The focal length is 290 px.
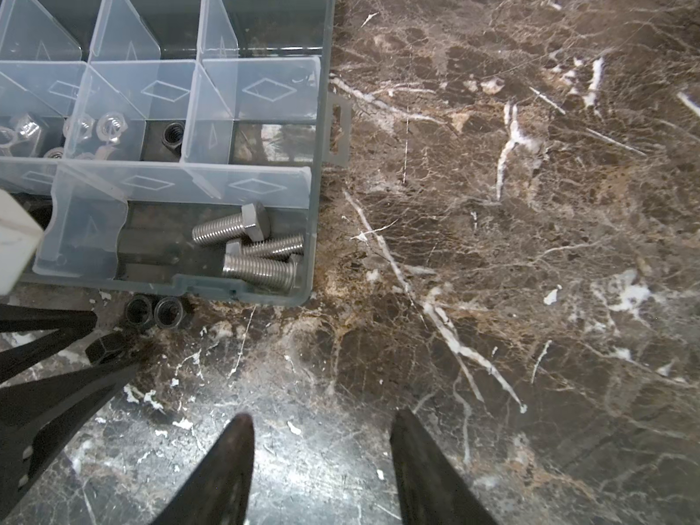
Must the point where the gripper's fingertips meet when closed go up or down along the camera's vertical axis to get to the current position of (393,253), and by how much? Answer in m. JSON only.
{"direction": "up", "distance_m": 0.055}

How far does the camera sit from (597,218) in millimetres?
210

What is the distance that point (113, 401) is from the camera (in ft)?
0.613

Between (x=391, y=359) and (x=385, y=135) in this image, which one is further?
(x=385, y=135)

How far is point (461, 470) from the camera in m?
0.182

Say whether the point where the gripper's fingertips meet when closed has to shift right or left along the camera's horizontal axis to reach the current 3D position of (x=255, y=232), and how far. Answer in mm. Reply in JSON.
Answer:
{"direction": "left", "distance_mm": 51}

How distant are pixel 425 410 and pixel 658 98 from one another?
0.850 ft

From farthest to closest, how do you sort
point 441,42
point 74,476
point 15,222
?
point 441,42
point 74,476
point 15,222

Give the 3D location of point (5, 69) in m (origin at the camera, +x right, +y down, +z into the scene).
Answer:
(-0.225, -0.117, 0.171)

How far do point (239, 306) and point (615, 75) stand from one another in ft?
1.016

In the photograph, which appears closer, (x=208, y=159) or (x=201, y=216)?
(x=208, y=159)

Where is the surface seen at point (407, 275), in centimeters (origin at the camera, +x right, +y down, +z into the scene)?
(3.7, 0.8, 20.3)

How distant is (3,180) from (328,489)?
28.8 cm

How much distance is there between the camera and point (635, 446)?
18.6cm

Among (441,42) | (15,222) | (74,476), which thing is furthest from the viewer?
(441,42)

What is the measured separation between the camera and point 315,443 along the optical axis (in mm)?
184

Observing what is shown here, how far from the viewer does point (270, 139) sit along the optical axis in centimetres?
21.8

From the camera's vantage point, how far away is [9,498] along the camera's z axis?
0.117 meters

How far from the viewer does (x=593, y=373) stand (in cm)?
19.2

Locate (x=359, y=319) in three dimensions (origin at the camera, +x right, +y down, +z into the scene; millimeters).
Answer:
(5, 35, 197)

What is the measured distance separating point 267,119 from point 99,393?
0.199 m

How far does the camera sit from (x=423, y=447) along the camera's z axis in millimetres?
78

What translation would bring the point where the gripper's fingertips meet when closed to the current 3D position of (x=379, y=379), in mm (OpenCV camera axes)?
(28, 20, 96)

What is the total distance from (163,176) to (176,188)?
0.65 inches

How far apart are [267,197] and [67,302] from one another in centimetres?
16.6

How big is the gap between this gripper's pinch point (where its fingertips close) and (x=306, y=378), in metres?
0.100

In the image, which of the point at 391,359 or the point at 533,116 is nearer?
the point at 391,359
